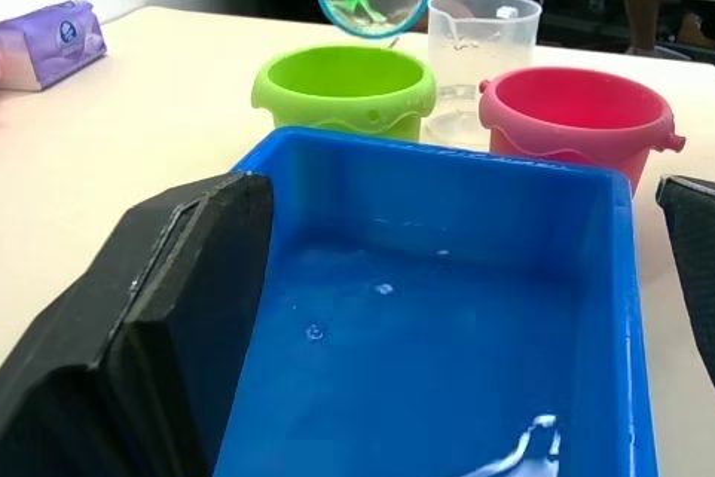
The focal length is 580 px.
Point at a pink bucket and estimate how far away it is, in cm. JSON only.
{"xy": [571, 115], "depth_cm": 39.9}
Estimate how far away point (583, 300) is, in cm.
28.8
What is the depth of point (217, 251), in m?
0.070
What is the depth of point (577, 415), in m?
0.234
